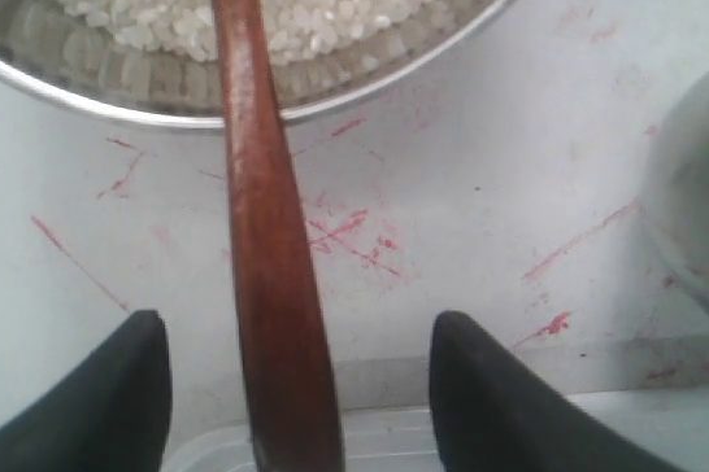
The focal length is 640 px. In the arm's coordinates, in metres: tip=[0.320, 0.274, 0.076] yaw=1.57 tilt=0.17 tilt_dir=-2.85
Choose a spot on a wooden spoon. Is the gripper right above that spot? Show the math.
Wooden spoon: at (288, 372)
Where the gripper would land: (291, 387)
Error right in the picture ≈ 0.000 m
Error up in the picture ≈ 0.012 m
Picture right, in the arm's axes = (cos(yaw), sin(yaw)) = (cos(1.57), sin(1.57)) = (0.001, 1.000)
Picture up, in the arm's axes = (-sin(yaw), cos(yaw)) = (-1.000, 0.001)
Move = error right × picture right + error up × picture up = 0.000 × (0.001, 1.000) + 0.012 × (-1.000, 0.001) = (-0.012, 0.000) m
Goal = tip + move = (0.320, 0.274) + (-0.012, 0.000) = (0.308, 0.274) m
Length of the move = √((-0.012)² + 0.000²) = 0.012 m
Lined up (within 0.02 m)? 0.012 < 0.02, so yes
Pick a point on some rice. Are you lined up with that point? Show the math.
Rice: at (161, 16)
Where the gripper would land: (291, 387)
Error right in the picture ≈ -0.029 m
Error up in the picture ≈ 0.069 m
Picture right, in the arm's axes = (cos(yaw), sin(yaw)) = (cos(1.57), sin(1.57)) = (0.001, 1.000)
Picture up, in the arm's axes = (-sin(yaw), cos(yaw)) = (-1.000, 0.001)
Move = error right × picture right + error up × picture up = -0.029 × (0.001, 1.000) + 0.069 × (-1.000, 0.001) = (-0.069, -0.029) m
Goal = tip + move = (0.320, 0.274) + (-0.069, -0.029) = (0.251, 0.245) m
Length of the move = √((-0.069)² + (-0.029)²) = 0.075 m
Lined up (within 0.02 m)? 0.075 ≥ 0.02, so no
